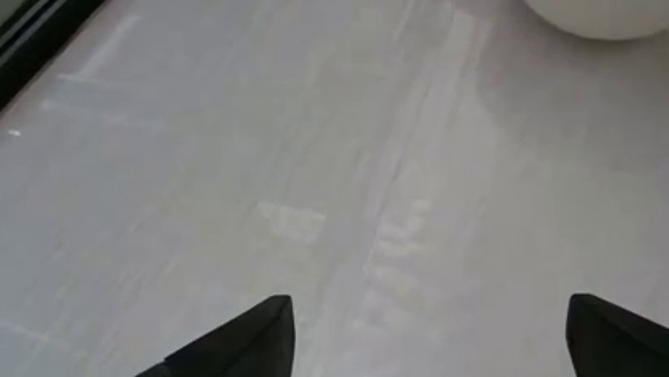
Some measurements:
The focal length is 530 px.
distance camera the surface at (548, 0)
Use inches. A rough figure will do. 12 inches
What distance separates the surface at (619, 292) from the surface at (302, 292), in inches? A rough figure will do. 6 inches
Range to the surface at (302, 292), in inches? A rough figure will do. 10 inches
How far apart are the surface at (584, 280) and the surface at (548, 0) in real space, point to point, in inches? A rough figure will do. 6 inches
In this image, which is closer: the surface at (31, 63) or the surface at (571, 277)? the surface at (571, 277)
How far is the surface at (571, 277) located from the surface at (12, 46), in inches? A rough figure will do. 15 inches
For this image, determine the depth of the surface at (584, 280). Use inches. A rough figure will do. 10 inches
Please report the distance between the lens and the surface at (619, 292). Use inches. A rough figure will do. 9 inches
